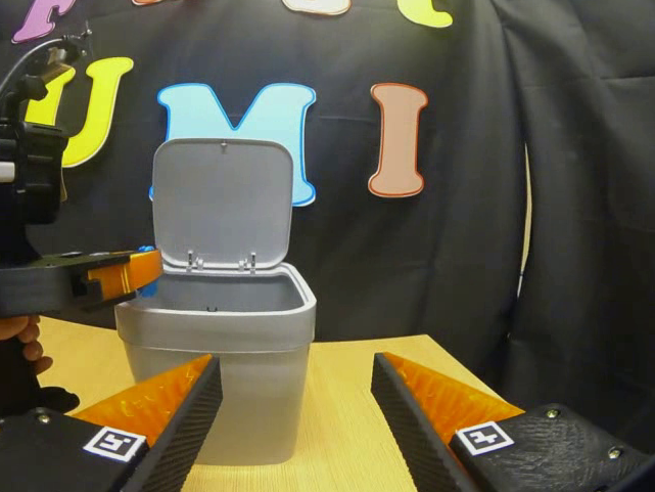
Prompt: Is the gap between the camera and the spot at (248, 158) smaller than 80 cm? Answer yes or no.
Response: yes

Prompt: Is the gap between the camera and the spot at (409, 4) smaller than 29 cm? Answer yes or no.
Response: no

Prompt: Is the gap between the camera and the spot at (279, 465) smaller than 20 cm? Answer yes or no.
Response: no

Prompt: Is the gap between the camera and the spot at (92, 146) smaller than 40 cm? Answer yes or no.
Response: no

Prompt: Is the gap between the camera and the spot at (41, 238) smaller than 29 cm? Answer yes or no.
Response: no

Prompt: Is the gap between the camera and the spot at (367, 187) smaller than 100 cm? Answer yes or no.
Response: yes

